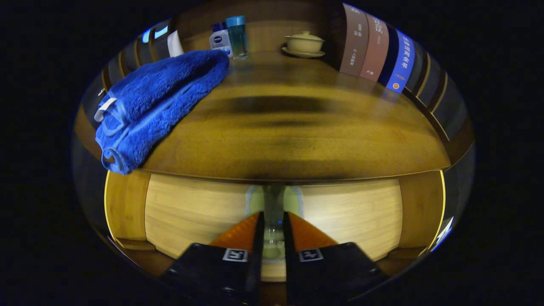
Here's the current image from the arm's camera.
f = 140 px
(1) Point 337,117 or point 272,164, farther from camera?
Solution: Point 337,117
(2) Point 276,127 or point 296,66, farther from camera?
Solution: Point 296,66
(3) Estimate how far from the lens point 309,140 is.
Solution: 8.5 cm
